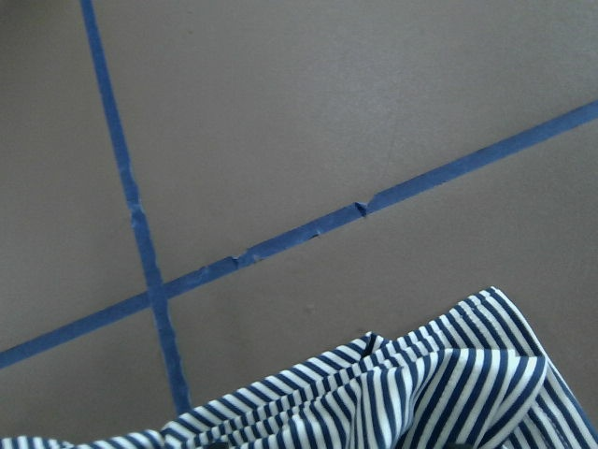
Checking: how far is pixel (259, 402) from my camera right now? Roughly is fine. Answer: around 21 centimeters
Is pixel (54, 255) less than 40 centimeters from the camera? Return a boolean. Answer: true
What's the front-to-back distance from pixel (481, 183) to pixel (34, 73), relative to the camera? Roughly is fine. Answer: around 10 centimeters
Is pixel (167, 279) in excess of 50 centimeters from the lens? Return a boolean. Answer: false
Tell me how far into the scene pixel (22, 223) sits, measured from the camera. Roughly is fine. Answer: around 29 centimeters
